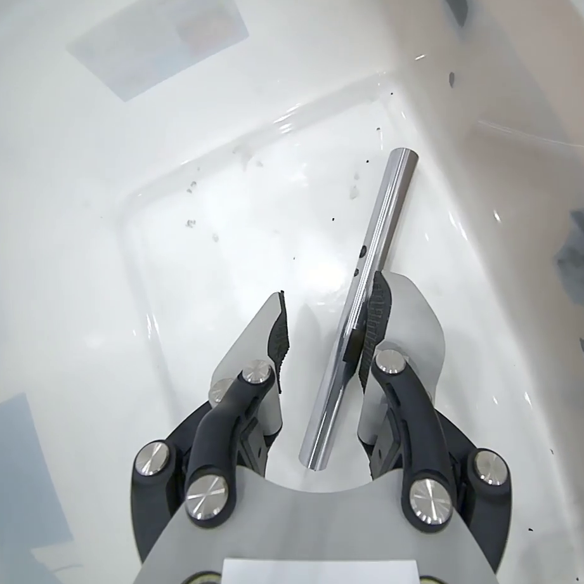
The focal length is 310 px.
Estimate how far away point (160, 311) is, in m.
0.17
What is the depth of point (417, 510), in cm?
5.6
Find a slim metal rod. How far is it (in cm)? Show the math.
Position in the image: (364, 268)
Endpoints: (311, 470), (408, 149)
Size in the image = sqrt((408 - 311)^2 + (470 - 149)^2) = 335 px
True size ≈ 15.8 cm
Depth = focal length * true size / size in the image = 310 * 15.8 / 335 = 14.6 cm
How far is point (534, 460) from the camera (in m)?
0.13
